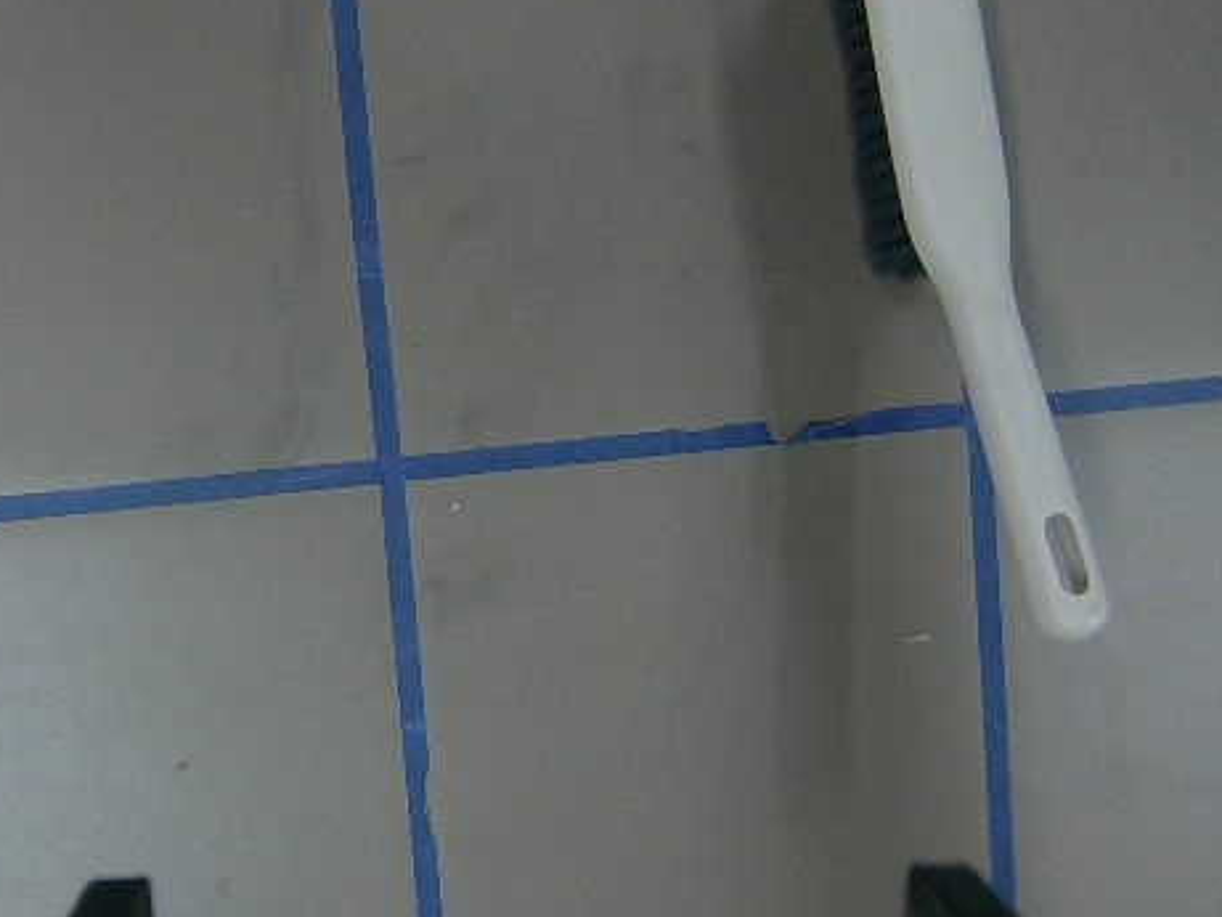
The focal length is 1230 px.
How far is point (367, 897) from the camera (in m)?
0.50
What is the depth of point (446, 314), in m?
0.48
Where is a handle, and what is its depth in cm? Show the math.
Position in the image: (1043, 518)
Edge pixels: (972, 301), (1079, 637)
Size in pixels = √((1079 - 972)² + (637 - 301)²) = 353 px
True size ≈ 12.2 cm
Distance from the camera = focal length × true size / size in pixels = 1230 × 12.2 / 353 = 42.5 cm
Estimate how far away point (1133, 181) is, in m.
0.49
